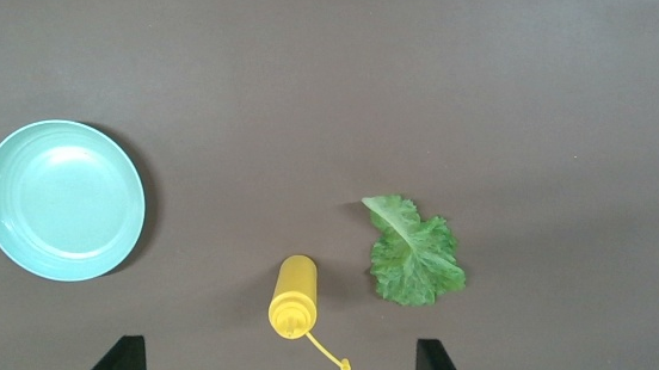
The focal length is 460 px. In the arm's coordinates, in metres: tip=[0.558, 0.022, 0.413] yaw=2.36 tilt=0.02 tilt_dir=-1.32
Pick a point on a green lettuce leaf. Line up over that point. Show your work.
Green lettuce leaf: at (411, 251)
Going straight down, the gripper lands at: (309, 194)
Gap right in the picture ≈ 0.124 m
Gap up in the picture ≈ -0.070 m
Picture right, in the arm's axes = (cos(yaw), sin(yaw)) = (cos(2.36), sin(2.36)) = (-0.710, 0.704)
Picture up, in the arm's axes = (-sin(yaw), cos(yaw)) = (-0.704, -0.710)
Move = gap right * picture right + gap up * picture up = 0.124 * (-0.710, 0.704) + (-0.070) * (-0.704, -0.710) = (-0.039, 0.137) m
Target = tip + move = (0.558, 0.022) + (-0.039, 0.137) = (0.519, 0.159) m
Length of the move = sqrt((-0.039)^2 + 0.137^2) = 0.142 m
Lined up before the move (within 0.02 m)? 0.142 >= 0.02, so no
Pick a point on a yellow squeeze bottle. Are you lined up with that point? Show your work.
Yellow squeeze bottle: at (293, 296)
Going straight down, the gripper lands at: (309, 194)
Gap right in the picture ≈ -0.014 m
Gap up in the picture ≈ -0.085 m
Picture right, in the arm's axes = (cos(yaw), sin(yaw)) = (cos(2.36), sin(2.36)) = (-0.710, 0.704)
Picture up, in the arm's axes = (-sin(yaw), cos(yaw)) = (-0.704, -0.710)
Move = gap right * picture right + gap up * picture up = -0.014 * (-0.710, 0.704) + (-0.085) * (-0.704, -0.710) = (0.070, 0.050) m
Target = tip + move = (0.558, 0.022) + (0.070, 0.050) = (0.628, 0.072) m
Length of the move = sqrt(0.070^2 + 0.050^2) = 0.086 m
Lined up (within 0.02 m)? 0.086 >= 0.02, so no
